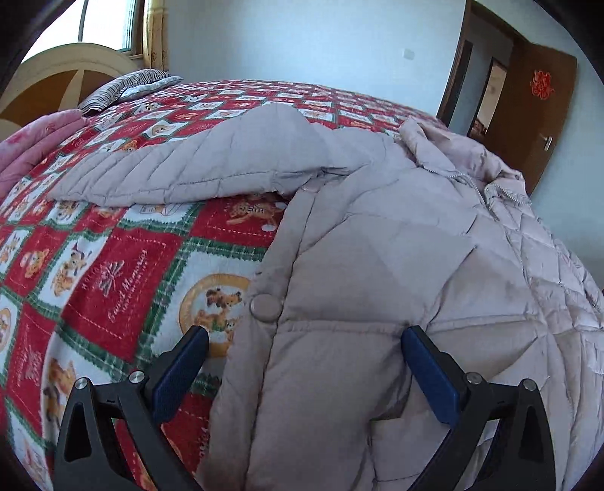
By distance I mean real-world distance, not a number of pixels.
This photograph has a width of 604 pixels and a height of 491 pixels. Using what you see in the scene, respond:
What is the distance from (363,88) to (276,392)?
2.158m

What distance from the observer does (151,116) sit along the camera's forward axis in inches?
15.02

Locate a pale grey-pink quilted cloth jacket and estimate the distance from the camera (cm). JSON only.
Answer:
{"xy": [377, 265], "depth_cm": 13.9}

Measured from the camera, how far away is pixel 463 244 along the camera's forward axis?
0.170m

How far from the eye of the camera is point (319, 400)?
0.084m

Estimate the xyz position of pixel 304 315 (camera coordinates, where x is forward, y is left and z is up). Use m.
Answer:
(0.111, 0.001, -0.029)

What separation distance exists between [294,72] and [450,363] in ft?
7.036

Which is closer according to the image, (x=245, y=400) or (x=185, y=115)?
(x=245, y=400)

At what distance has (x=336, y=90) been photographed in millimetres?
859

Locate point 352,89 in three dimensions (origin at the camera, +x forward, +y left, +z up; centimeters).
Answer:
(156.0, -40.0, 143.8)

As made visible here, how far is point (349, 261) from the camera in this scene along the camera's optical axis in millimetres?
137

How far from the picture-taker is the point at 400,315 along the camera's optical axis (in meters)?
0.118

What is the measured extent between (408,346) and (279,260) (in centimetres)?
8.6

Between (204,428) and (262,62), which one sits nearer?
(204,428)

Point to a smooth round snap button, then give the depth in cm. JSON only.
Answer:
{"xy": [265, 307], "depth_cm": 11.0}

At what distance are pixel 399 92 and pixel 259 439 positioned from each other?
2.262 m

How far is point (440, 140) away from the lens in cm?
29.1

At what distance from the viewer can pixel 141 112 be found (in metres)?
0.422

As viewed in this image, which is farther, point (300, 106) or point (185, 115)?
point (300, 106)
